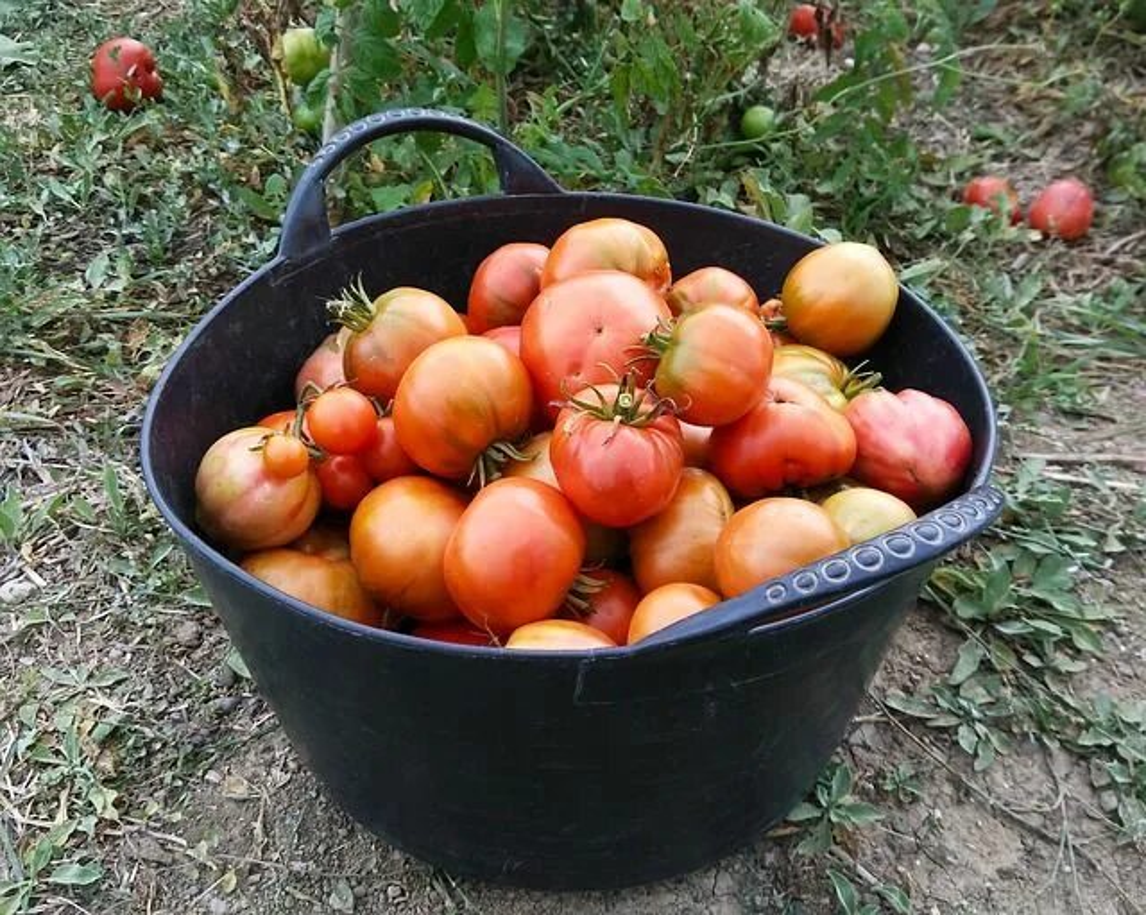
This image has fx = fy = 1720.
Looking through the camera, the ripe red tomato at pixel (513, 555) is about 32.5 in away.
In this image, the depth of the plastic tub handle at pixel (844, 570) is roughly 28.3 in.
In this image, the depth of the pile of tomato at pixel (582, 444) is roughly 32.7 in.
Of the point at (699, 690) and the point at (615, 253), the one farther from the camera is the point at (615, 253).
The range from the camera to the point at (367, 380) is 37.5 in.
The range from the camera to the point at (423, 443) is 35.0 in.
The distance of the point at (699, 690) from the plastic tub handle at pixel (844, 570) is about 4.1 in.
